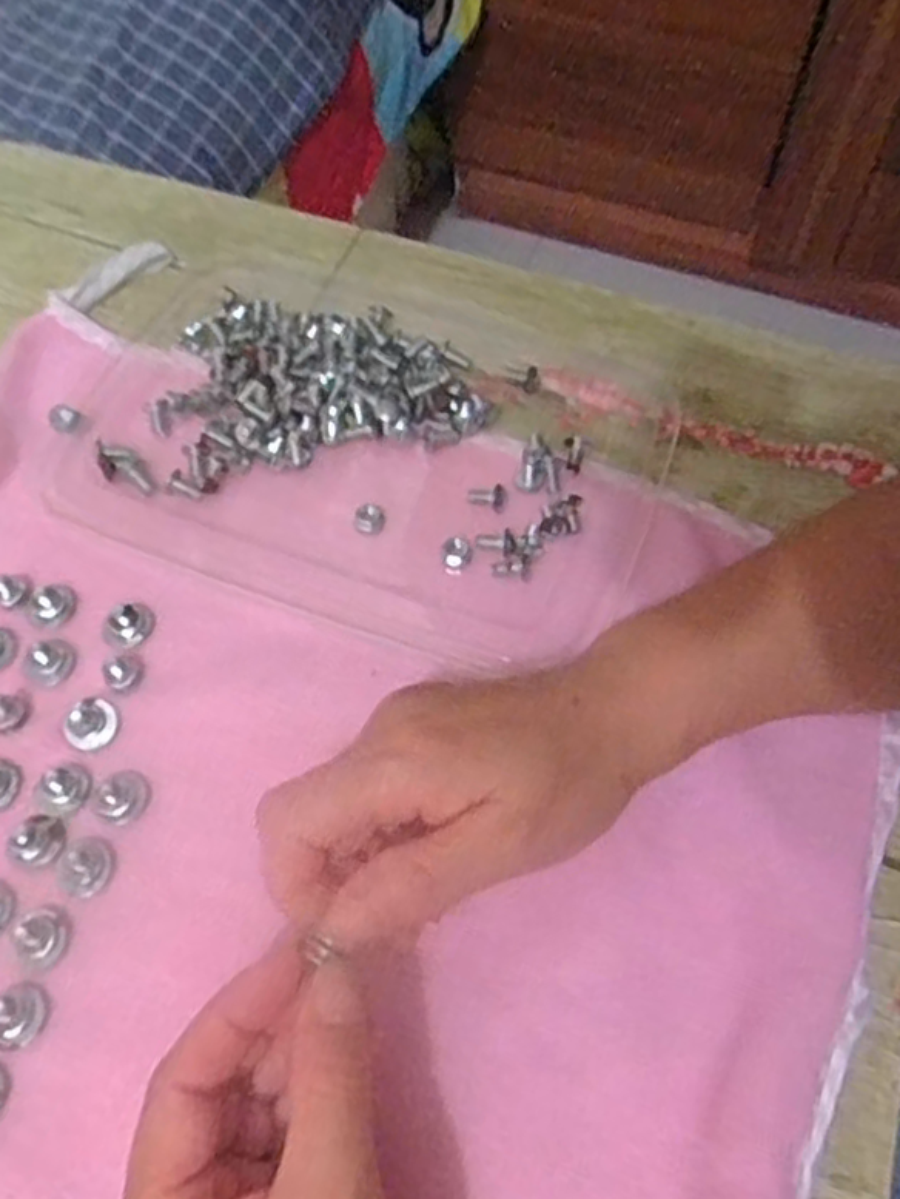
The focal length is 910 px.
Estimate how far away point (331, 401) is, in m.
0.374
